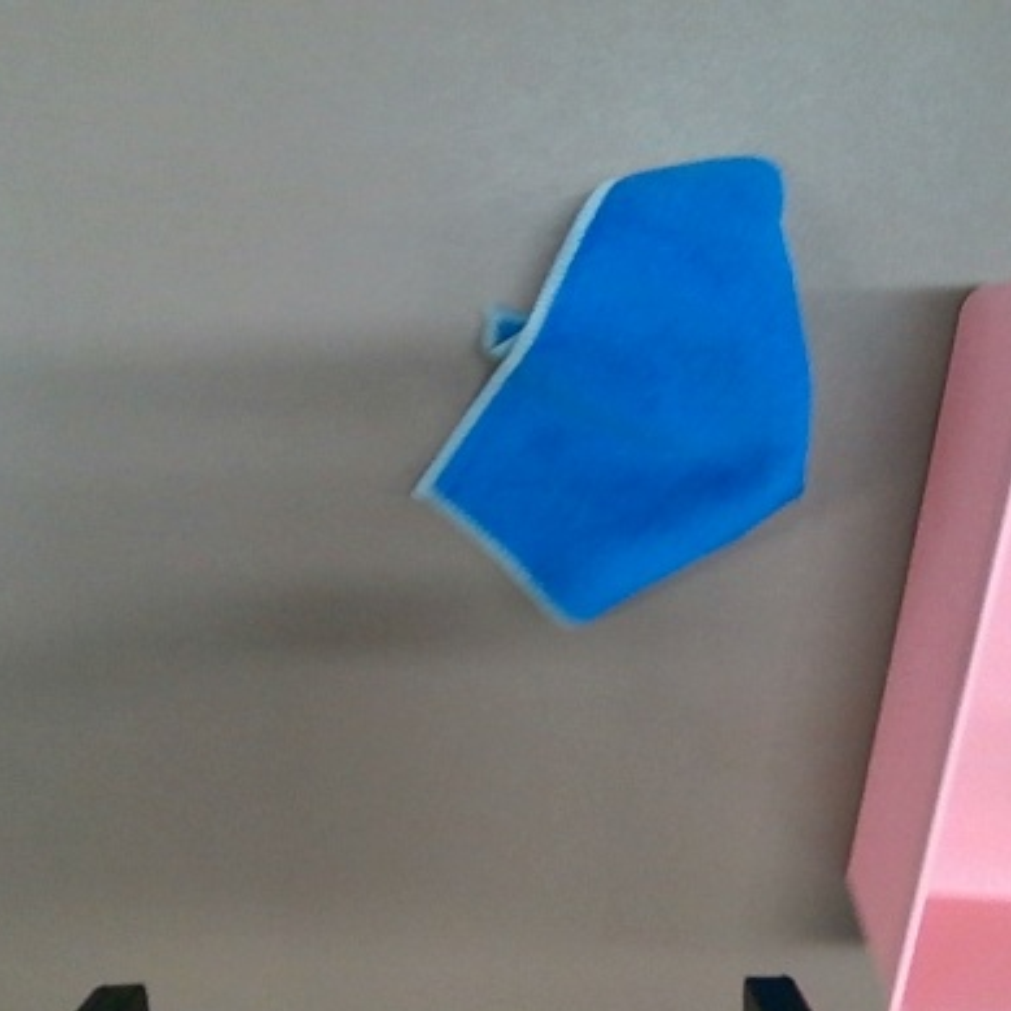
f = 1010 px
> Measure the width of the cloth located at (653, 430) from the image. Roughly is fine. Reply in plain English.
I'd put it at 184 mm.
> i need the depth for the pink bin located at (929, 783)
Roughly is fine. Reply in plain English.
Somewhere near 411 mm.
> What is the depth value of the cloth located at (653, 430)? Roughly is fine. Reply in plain English.
Approximately 431 mm.
